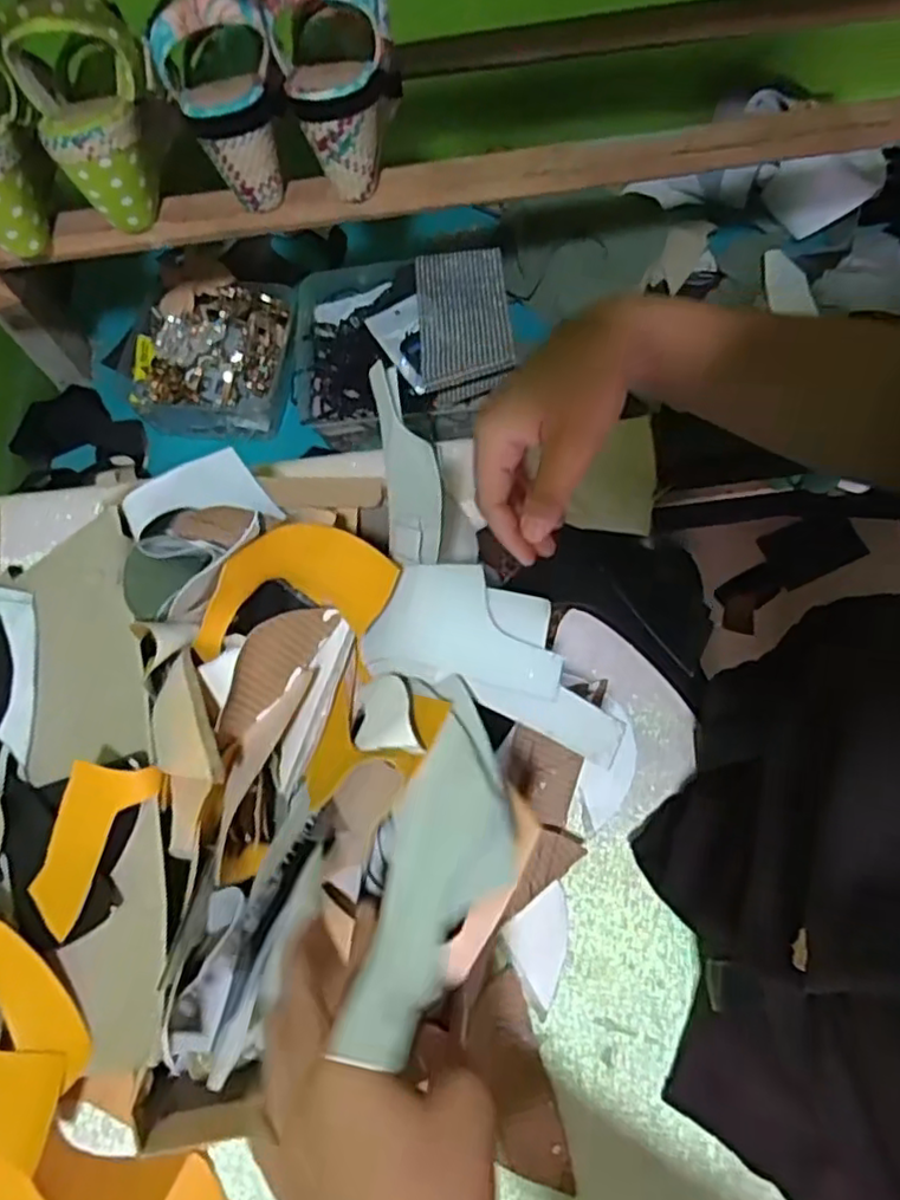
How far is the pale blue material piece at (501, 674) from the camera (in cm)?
41.1
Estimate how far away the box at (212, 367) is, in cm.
76.5
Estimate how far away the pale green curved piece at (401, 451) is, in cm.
45.2
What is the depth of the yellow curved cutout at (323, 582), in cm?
42.5
